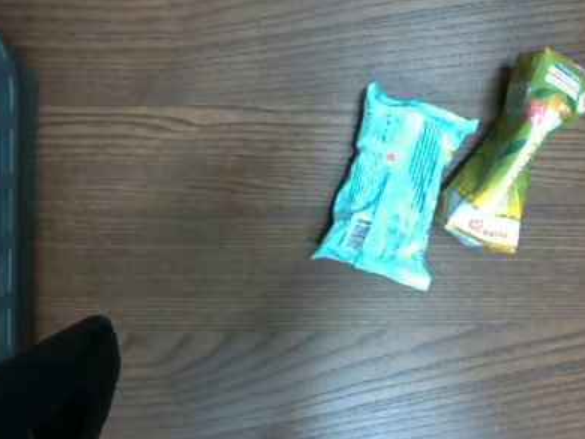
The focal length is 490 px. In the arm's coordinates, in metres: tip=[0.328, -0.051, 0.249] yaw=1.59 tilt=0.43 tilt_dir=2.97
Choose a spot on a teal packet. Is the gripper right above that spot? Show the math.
Teal packet: pixel (411, 135)
Going straight down, the gripper lands at: (332, 209)
Gap right in the image ≈ 0.053 m
Gap up in the image ≈ 0.051 m
Image right, in the arm's axes = (cos(yaw), sin(yaw)) = (cos(1.59), sin(1.59)) = (-0.019, 1.000)
Image up, in the arm's axes = (-sin(yaw), cos(yaw)) = (-1.000, -0.019)
Move = gap right × image right + gap up × image up = 0.053 × (-0.019, 1.000) + 0.051 × (-1.000, -0.019) = (-0.052, 0.052) m
Goal = tip + move = (0.328, -0.051) + (-0.052, 0.052) = (0.276, 0.001) m
Distance to move = √((-0.052)² + 0.052²) = 0.074 m
Lined up (within 0.02 m)? 0.074 ≥ 0.02, so no
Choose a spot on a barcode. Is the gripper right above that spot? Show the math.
Barcode: pixel (360, 223)
Going straight down, the gripper lands at: (332, 209)
Gap right in the image ≈ 0.020 m
Gap up in the image ≈ -0.009 m
Image right, in the arm's axes = (cos(yaw), sin(yaw)) = (cos(1.59), sin(1.59)) = (-0.019, 1.000)
Image up, in the arm's axes = (-sin(yaw), cos(yaw)) = (-1.000, -0.019)
Move = gap right × image right + gap up × image up = 0.020 × (-0.019, 1.000) + (-0.009) × (-1.000, -0.019) = (0.009, 0.020) m
Goal = tip + move = (0.328, -0.051) + (0.009, 0.020) = (0.337, -0.031) m
Distance to move = √(0.009² + 0.020²) = 0.022 m
Lined up (within 0.02 m)? 0.022 ≥ 0.02, so no
